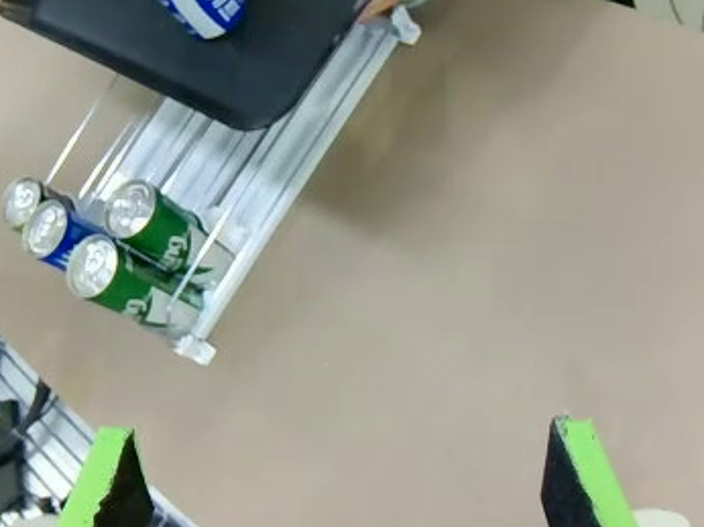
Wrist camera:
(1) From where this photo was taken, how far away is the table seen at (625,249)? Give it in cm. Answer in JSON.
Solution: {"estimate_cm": 55.7}
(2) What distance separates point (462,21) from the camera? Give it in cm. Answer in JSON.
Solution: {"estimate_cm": 69.6}
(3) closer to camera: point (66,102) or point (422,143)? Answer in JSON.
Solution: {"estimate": "point (422,143)"}
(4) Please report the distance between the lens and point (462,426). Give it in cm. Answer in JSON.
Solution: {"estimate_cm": 58.6}
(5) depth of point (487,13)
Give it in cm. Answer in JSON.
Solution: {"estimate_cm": 68.5}
